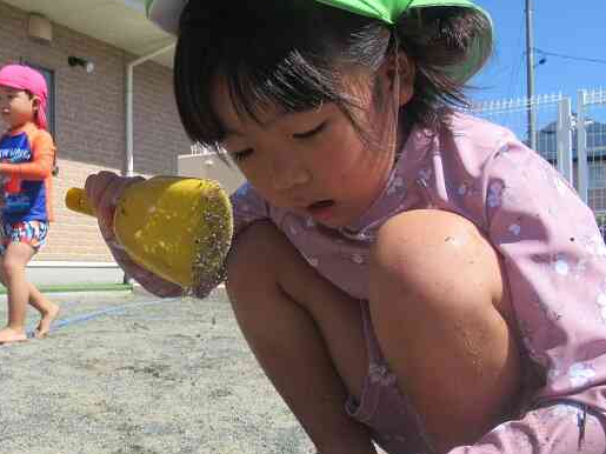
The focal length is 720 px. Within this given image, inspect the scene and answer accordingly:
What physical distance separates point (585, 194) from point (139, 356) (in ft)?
22.6

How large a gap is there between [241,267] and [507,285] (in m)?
0.55

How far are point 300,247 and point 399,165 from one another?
271mm

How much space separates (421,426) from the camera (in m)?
1.10

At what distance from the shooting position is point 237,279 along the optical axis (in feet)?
4.45

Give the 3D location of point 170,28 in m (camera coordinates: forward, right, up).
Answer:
(1.26, -0.23, 0.34)

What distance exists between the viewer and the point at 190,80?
3.58 ft

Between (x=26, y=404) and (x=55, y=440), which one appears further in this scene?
(x=26, y=404)

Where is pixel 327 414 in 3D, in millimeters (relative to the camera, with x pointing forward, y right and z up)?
(1307, 45, -341)

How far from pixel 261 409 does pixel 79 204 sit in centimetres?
82

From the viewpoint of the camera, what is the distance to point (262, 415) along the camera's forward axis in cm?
192

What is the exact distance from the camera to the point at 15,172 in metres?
3.67

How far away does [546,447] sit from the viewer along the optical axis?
822 mm

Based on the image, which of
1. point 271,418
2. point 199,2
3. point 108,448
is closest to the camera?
point 199,2

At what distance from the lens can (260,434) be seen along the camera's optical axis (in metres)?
1.75

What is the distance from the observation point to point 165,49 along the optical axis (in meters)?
9.44

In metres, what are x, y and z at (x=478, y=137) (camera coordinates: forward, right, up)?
(1.13, 0.27, 0.14)

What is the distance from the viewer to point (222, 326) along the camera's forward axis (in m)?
3.88

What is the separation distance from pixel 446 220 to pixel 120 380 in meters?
1.65

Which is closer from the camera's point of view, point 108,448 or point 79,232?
point 108,448

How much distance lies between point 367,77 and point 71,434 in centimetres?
118

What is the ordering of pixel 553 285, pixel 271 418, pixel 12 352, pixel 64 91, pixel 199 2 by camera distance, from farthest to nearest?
pixel 64 91 > pixel 12 352 > pixel 271 418 > pixel 199 2 > pixel 553 285

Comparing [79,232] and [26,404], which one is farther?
[79,232]
